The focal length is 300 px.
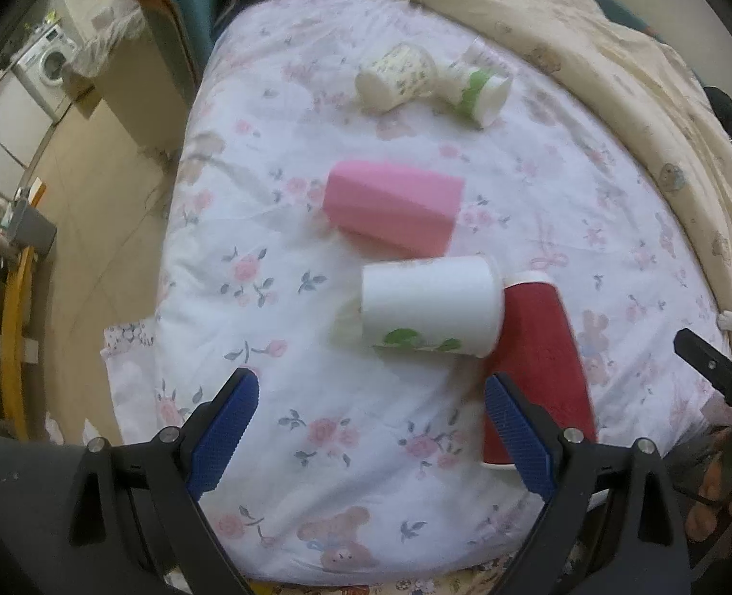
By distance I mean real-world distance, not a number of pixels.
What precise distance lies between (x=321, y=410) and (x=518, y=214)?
0.252m

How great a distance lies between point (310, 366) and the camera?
0.658 ft

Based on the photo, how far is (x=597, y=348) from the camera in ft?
0.728

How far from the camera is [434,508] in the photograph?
173 millimetres

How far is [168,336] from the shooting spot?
19.0 cm

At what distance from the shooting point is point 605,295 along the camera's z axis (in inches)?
9.44

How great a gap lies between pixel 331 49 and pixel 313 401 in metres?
0.435

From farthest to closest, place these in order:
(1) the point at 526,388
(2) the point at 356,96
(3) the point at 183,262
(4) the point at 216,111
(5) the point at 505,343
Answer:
(2) the point at 356,96 > (4) the point at 216,111 > (3) the point at 183,262 > (5) the point at 505,343 > (1) the point at 526,388

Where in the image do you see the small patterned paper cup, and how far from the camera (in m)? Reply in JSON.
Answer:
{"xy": [397, 75], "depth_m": 0.236}

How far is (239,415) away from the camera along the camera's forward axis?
0.096m

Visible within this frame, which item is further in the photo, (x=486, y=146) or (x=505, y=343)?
(x=486, y=146)

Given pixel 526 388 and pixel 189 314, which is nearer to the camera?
pixel 526 388

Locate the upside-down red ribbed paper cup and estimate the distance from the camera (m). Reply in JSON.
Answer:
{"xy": [541, 367], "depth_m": 0.156}

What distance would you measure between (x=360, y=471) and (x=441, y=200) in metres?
0.192

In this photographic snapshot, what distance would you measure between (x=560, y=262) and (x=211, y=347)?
31.7 cm

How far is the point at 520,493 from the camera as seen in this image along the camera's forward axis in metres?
0.174

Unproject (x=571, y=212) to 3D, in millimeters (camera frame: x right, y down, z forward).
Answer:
(232, -96, 265)

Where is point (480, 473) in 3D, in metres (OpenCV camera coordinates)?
(0.087, 0.137, 0.186)

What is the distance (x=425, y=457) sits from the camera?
7.53 inches
